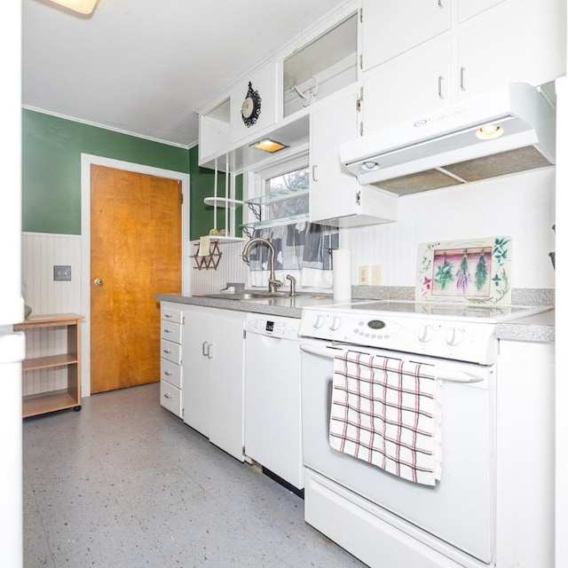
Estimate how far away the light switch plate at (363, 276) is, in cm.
217.9
